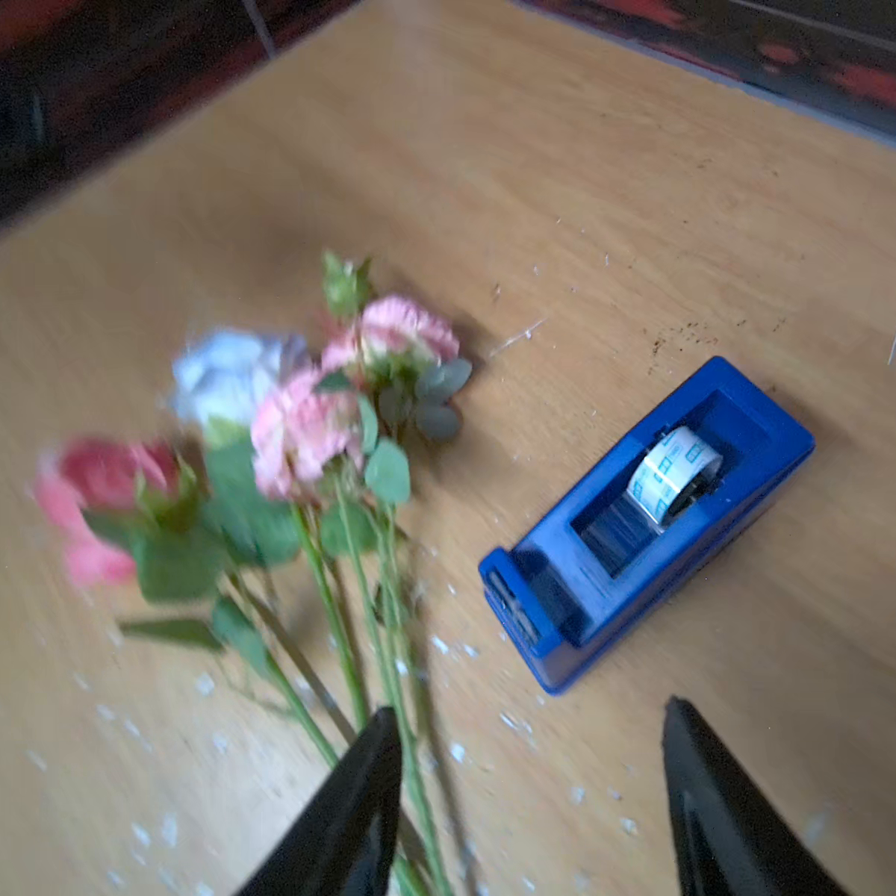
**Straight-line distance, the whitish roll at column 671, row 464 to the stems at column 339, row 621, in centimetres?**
About 18.8 centimetres.

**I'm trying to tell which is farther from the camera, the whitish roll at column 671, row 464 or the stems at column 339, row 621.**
The stems.

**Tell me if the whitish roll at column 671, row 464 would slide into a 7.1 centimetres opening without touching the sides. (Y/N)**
Y.

